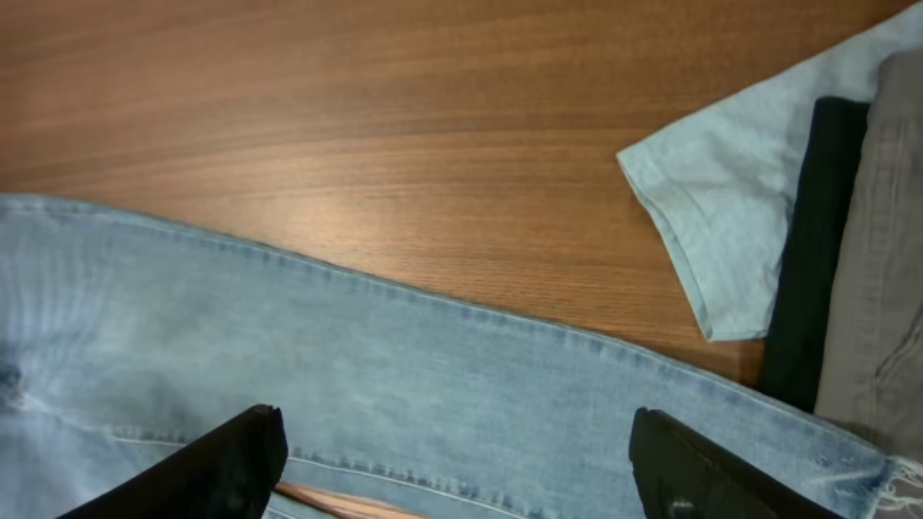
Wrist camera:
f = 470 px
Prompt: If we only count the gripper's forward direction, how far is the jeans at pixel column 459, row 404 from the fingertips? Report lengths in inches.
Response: 8.1 in

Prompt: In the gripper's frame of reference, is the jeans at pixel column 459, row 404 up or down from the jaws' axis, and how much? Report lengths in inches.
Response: 7.0 in down

